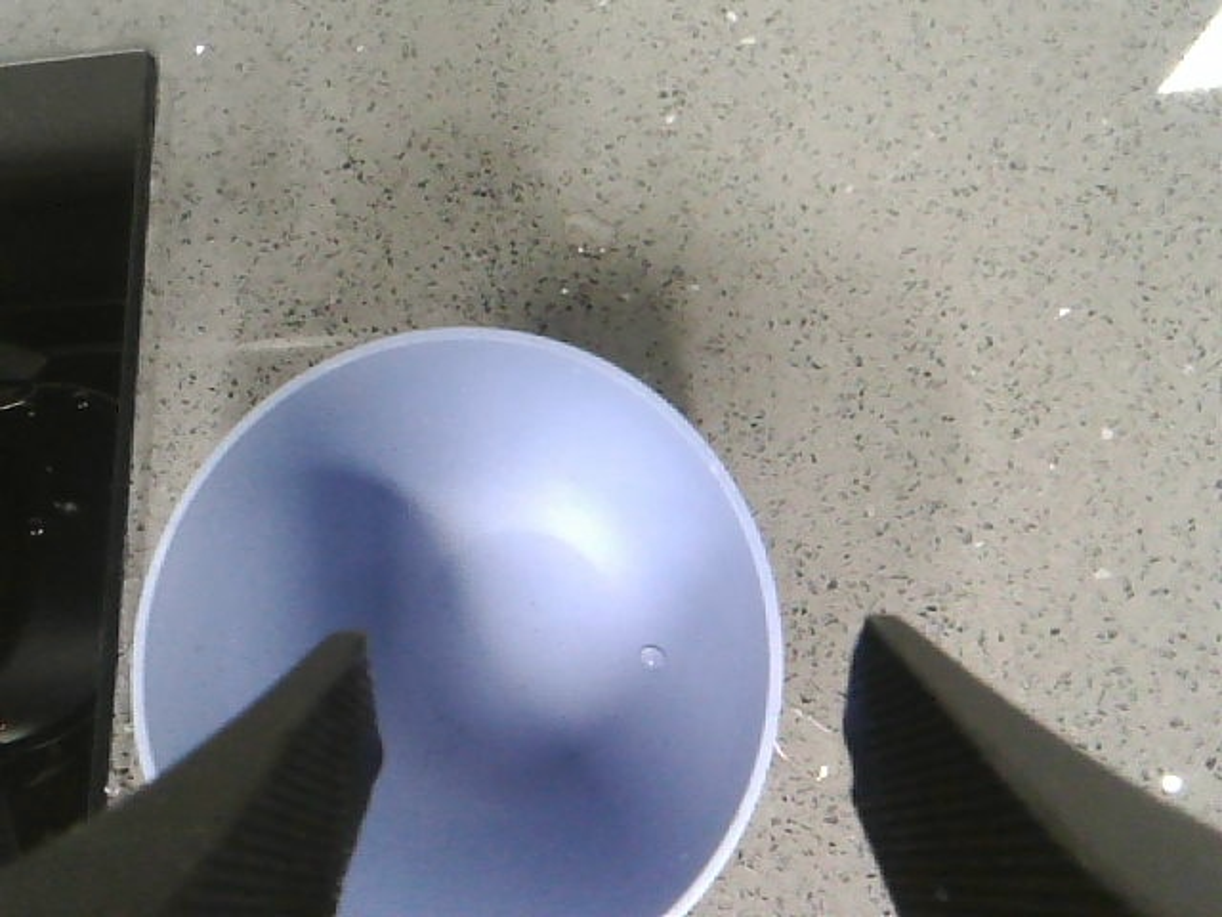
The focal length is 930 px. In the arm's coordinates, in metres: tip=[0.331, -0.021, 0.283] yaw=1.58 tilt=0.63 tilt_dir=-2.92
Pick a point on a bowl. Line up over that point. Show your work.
Bowl: pixel (478, 497)
Going straight down, the gripper lands at: (696, 683)
Offset right in the picture ≈ -0.064 m
Offset up in the picture ≈ 0.055 m
Picture right, in the arm's axes = (cos(yaw), sin(yaw)) = (cos(1.58), sin(1.58)) = (-0.009, 1.000)
Picture up, in the arm's axes = (-sin(yaw), cos(yaw)) = (-1.000, -0.009)
Move = offset right * picture right + offset up * picture up = -0.064 * (-0.009, 1.000) + 0.055 * (-1.000, -0.009) = (-0.054, -0.064) m
Goal = tip + move = (0.331, -0.021) + (-0.054, -0.064) = (0.277, -0.085) m
Length of the move = sqrt((-0.054)^2 + (-0.064)^2) = 0.084 m
Lined up before the move (within 0.02 m)? 0.084 >= 0.02, so no
